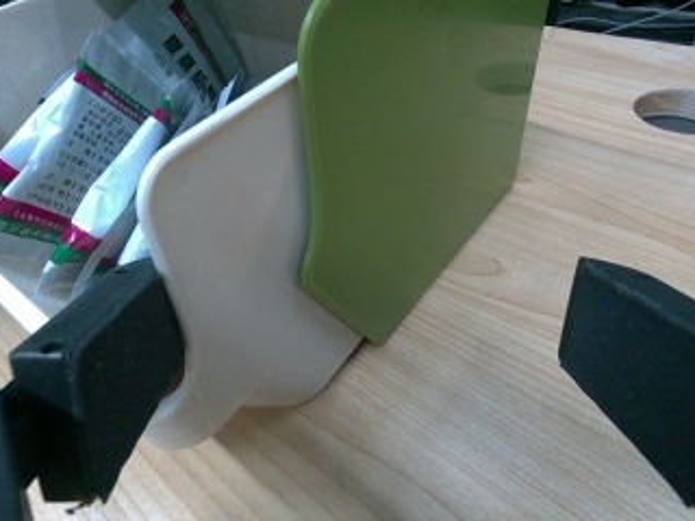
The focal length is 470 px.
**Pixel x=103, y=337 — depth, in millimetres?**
Relative to the camera, pixel x=103, y=337 sits at a depth of 62 mm.

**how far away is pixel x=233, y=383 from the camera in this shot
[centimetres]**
From the viewpoint of this photo, pixel x=233, y=383 is 10.7 cm away.

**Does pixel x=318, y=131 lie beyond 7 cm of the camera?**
Yes.

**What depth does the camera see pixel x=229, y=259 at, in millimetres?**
The range from the camera to pixel x=229, y=259 is 89 mm.

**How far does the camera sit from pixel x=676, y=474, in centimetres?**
Pixel x=676, y=474 appears at a camera distance of 7.4 cm.

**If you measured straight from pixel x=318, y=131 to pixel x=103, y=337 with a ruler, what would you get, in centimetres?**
A straight line from pixel x=318, y=131 to pixel x=103, y=337 would be 5.4 cm long.

